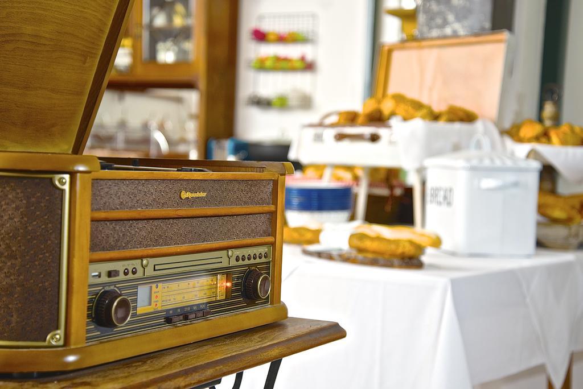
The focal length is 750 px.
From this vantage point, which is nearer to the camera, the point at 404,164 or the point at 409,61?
the point at 404,164

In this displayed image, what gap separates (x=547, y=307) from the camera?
1854 mm

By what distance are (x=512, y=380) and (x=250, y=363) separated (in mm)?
1144

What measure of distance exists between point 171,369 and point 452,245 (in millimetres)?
1353

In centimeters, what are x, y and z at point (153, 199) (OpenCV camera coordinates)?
(-15, 1, 80)

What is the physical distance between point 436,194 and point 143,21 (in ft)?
11.0

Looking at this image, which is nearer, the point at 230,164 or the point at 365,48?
the point at 230,164

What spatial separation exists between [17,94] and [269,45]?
398 cm

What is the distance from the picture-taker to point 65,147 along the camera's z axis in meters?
0.93

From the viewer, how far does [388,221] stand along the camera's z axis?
8.76 feet

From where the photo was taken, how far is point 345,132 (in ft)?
7.64

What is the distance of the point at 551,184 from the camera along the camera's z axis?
2398mm

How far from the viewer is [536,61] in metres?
3.05

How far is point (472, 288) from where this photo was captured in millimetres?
1615

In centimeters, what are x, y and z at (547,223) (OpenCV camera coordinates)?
(75, 9, 220)

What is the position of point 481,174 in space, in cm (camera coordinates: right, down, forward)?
(50, -5, 194)

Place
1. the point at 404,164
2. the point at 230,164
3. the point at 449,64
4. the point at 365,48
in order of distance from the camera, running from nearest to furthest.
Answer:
the point at 230,164 < the point at 404,164 < the point at 449,64 < the point at 365,48

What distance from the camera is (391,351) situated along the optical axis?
5.14 ft

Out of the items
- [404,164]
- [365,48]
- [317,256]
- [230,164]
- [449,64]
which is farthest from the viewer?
[365,48]

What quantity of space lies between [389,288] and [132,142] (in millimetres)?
3662

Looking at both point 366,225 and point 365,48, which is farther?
point 365,48

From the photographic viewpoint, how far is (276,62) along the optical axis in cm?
459

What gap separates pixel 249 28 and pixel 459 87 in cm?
244
